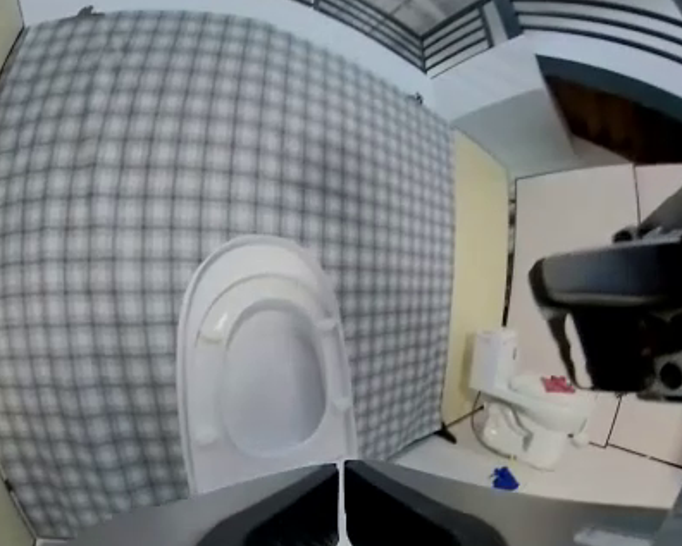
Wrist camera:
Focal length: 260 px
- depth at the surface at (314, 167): 0.823 metres
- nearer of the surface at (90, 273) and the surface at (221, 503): the surface at (221, 503)
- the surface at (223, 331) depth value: 0.420 metres
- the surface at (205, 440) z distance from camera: 0.357 metres
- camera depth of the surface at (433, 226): 1.184 metres
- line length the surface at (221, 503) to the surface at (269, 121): 0.885 metres
